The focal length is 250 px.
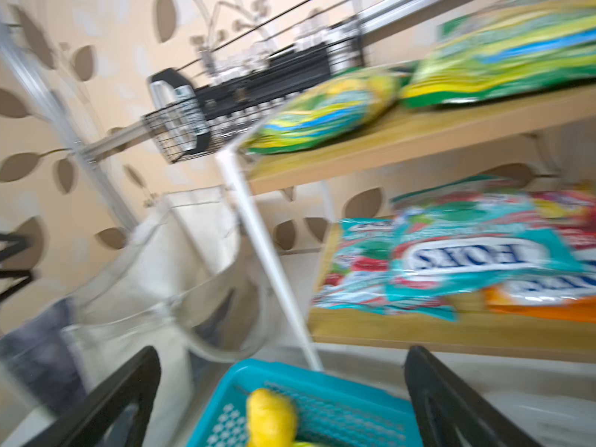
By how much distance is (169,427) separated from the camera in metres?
0.35

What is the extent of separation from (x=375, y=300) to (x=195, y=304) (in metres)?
0.20

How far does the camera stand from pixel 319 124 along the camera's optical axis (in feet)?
0.55

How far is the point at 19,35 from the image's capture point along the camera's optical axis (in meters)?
0.59

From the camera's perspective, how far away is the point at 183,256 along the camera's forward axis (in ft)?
1.61

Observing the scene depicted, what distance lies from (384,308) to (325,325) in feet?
0.21

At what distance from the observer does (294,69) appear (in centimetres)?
32.3

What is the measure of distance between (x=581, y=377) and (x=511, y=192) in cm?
22.7

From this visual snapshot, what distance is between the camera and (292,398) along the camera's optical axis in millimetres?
309

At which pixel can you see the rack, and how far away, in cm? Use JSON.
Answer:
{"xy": [420, 142], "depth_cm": 14.1}

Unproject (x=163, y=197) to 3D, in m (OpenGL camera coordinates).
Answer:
(-0.275, 0.049, -0.494)

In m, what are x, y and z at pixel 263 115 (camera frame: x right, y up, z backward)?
(-0.053, 0.153, -0.374)

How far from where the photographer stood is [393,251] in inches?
10.46

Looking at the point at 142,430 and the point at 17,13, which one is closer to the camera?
the point at 142,430

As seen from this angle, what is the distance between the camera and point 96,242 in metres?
0.76

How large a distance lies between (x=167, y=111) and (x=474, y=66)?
16.24 inches

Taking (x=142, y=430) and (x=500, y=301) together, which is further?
(x=500, y=301)

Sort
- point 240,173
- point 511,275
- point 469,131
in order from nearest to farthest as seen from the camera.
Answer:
point 469,131
point 240,173
point 511,275
